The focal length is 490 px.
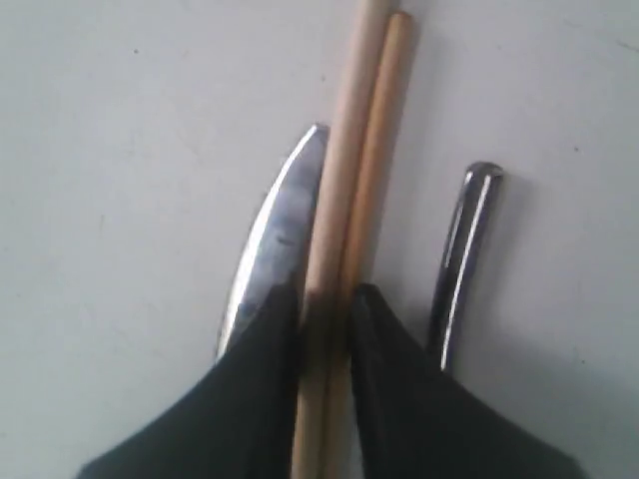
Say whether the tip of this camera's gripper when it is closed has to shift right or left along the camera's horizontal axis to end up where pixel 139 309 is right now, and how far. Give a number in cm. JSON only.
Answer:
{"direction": "left", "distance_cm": 4.9}

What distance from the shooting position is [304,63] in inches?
5.13

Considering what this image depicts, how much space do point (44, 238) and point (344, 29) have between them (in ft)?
0.333

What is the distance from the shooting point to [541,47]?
0.407 feet

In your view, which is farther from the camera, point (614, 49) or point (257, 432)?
point (614, 49)

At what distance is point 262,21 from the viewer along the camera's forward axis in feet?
0.441

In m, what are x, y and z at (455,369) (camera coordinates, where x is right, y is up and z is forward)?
(0.034, -0.037, 0.123)

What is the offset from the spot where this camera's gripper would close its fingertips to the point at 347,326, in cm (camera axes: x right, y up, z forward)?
(0.8, 0.5, 0.2)

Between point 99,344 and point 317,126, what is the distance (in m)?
0.085

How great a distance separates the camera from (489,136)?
0.125 m

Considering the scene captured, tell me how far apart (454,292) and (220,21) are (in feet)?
0.316

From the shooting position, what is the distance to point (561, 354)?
12.0 cm

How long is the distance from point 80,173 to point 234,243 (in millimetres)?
50

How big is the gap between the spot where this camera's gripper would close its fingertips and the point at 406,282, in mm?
28

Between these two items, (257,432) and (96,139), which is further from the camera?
(96,139)

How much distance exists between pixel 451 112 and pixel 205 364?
9.3 cm

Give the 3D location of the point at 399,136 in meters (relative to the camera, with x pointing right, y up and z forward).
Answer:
(0.020, 0.021, 0.124)

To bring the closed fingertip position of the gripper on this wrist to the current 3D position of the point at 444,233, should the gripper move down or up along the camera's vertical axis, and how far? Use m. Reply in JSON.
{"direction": "up", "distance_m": 0.029}

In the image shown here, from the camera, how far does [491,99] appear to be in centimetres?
12.5

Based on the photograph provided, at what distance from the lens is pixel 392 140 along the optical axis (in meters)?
0.123

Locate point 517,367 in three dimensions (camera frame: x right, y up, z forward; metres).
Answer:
(0.049, -0.036, 0.122)

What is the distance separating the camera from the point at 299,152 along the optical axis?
124 millimetres

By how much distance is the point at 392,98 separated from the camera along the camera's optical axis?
121mm
